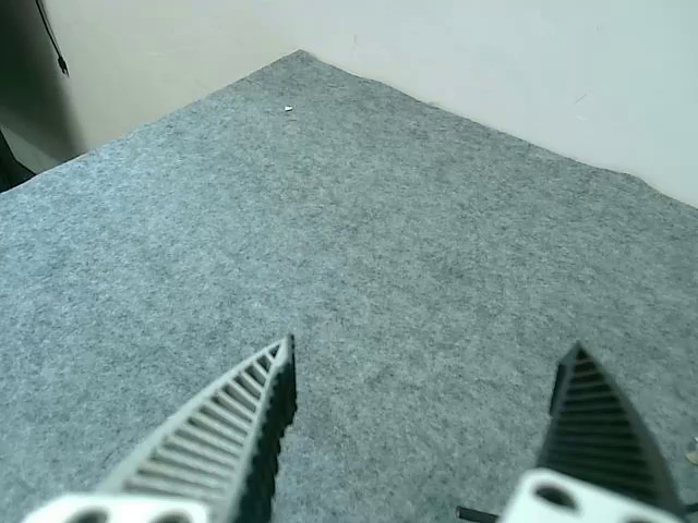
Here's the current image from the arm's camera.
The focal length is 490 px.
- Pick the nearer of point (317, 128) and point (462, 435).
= point (462, 435)
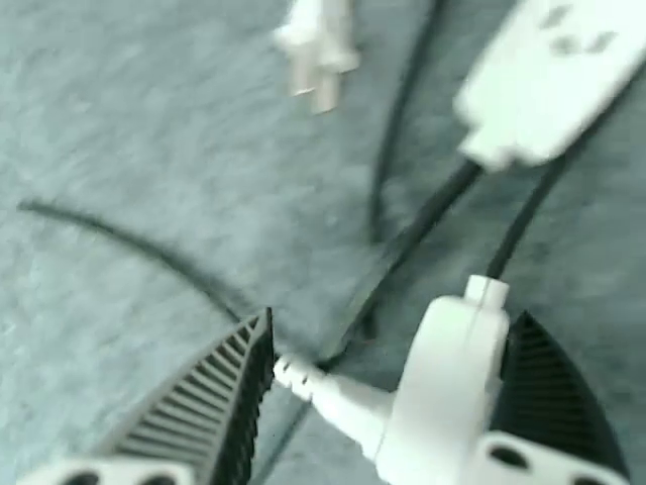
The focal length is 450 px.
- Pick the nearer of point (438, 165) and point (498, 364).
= point (498, 364)
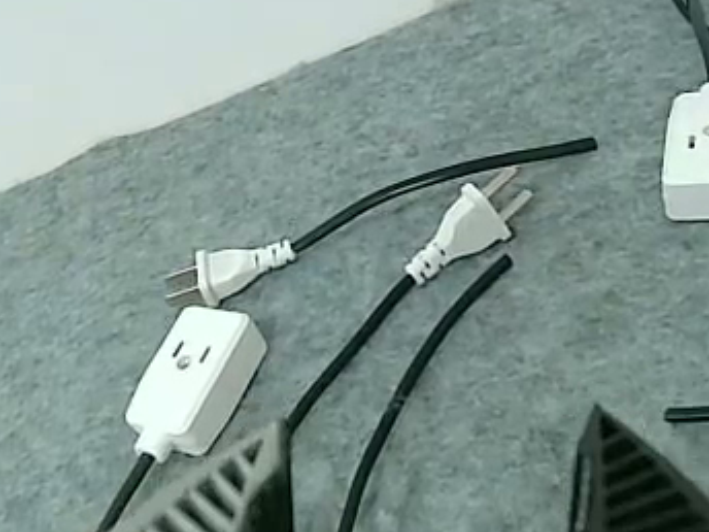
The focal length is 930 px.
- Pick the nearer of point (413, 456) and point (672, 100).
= point (413, 456)
